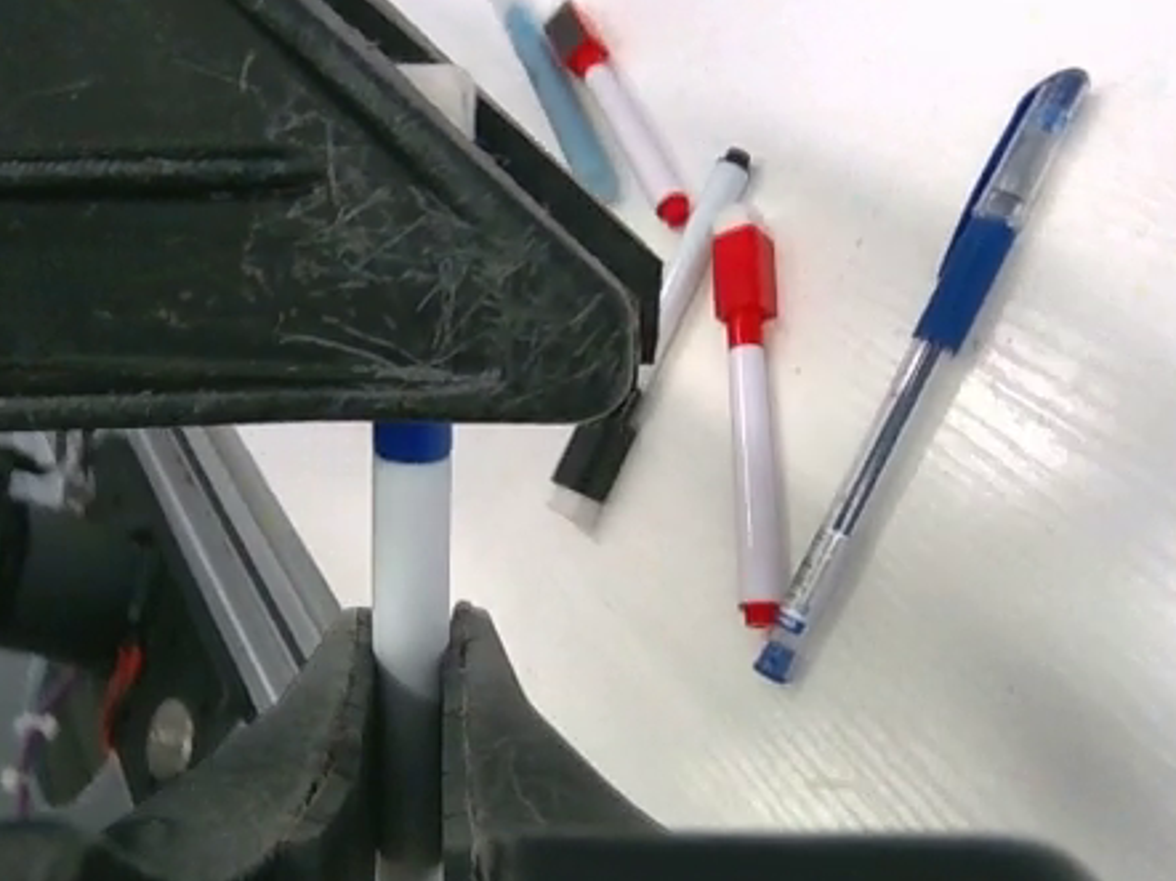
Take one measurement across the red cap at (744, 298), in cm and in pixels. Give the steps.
True size ≈ 3.2 cm
Edge pixels: (744, 224), (744, 344)
Size in pixels = 344 - 224 = 120 px
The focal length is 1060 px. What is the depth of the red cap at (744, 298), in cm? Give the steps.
Depth = focal length * true size / size in pixels = 1060 * 3.2 / 120 = 28.3 cm
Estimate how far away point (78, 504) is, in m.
0.513
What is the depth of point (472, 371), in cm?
10.0
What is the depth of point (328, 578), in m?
0.375
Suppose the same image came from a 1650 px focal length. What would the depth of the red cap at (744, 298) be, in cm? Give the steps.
Depth = focal length * true size / size in pixels = 1650 * 3.2 / 120 = 44.0 cm
